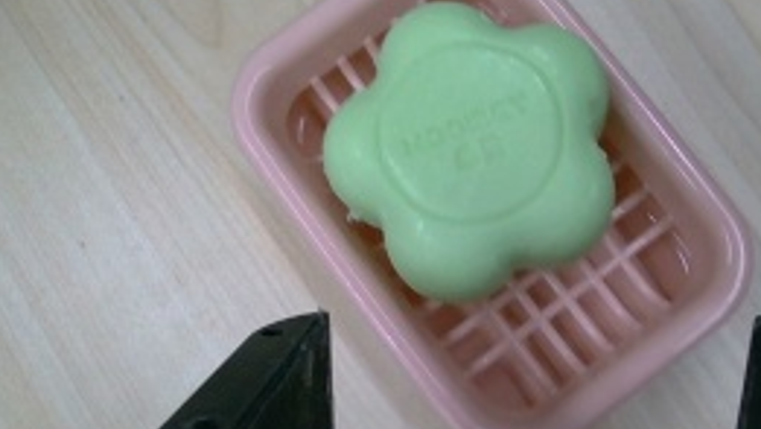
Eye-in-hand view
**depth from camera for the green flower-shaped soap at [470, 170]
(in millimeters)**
Approximately 130 millimeters.

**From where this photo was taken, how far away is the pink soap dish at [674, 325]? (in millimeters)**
Maybe 146 millimeters.

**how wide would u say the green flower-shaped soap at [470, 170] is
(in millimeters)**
59 millimeters wide.

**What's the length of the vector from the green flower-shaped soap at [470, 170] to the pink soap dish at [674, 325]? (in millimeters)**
It comes to 59 millimeters.

